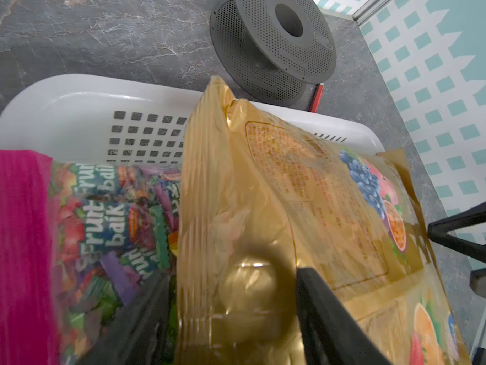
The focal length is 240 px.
### How deep is the grey perforated spool located at (301, 53) relative to the fingertips, in the gripper's pointing direction (millimeters)? Return JSON.
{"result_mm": 294}

### In the wrist cam, what up/down offset separates the end effector's pointing axis from the grey perforated spool located at (301, 53) (millimeters)? Return JSON. Positive means down.
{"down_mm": -48}

### need to line the fingers up with the grey perforated spool located at (301, 53), which way, left or right? Return JSON.
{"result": "right"}

